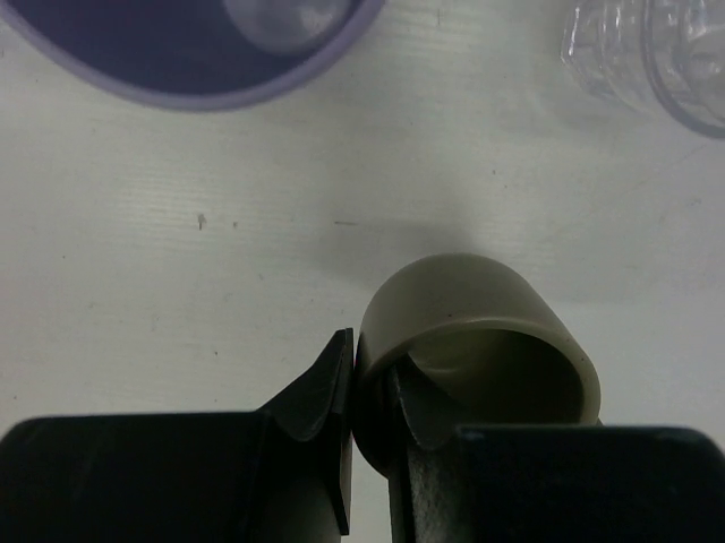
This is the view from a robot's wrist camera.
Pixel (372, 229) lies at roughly nineteen centimetres from the camera.
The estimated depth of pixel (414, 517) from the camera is six centimetres.
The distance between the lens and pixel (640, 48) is sixteen centimetres.
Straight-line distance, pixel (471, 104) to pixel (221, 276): thirteen centimetres.
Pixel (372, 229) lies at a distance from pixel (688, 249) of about fourteen centimetres.
